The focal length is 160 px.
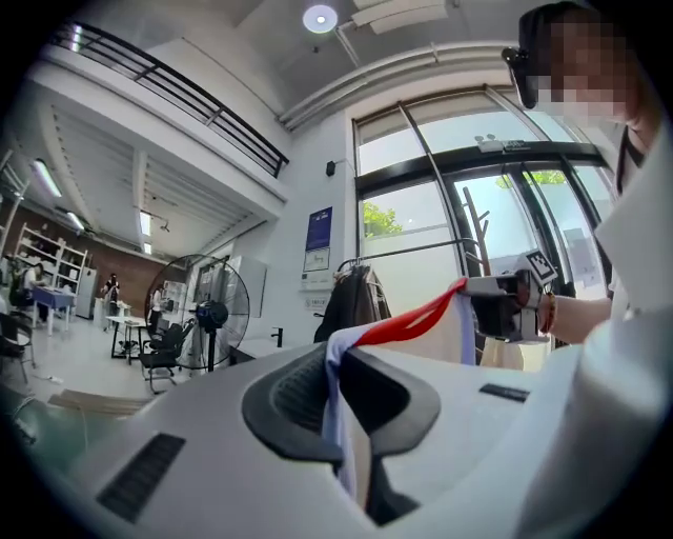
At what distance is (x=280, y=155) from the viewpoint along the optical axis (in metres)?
2.405

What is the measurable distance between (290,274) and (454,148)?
90.22 inches

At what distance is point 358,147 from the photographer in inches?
85.66

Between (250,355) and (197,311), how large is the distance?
0.520m

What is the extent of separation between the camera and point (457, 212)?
121.2 centimetres

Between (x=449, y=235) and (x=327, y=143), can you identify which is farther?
(x=327, y=143)

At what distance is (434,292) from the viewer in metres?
1.201

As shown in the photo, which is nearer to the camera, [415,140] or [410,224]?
[410,224]

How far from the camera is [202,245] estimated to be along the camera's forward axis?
3.557 metres

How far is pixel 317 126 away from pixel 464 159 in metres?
2.641

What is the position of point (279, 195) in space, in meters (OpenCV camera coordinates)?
(-0.772, -0.978, 2.048)

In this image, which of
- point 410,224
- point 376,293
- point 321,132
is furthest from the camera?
point 321,132

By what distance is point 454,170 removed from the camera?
1.291 meters

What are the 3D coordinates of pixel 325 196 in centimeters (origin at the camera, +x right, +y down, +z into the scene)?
(-10.2, -77.9, 170.7)

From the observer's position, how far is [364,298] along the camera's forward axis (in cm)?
88.5

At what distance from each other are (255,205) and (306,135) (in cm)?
199.7

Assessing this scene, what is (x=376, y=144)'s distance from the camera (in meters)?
2.073
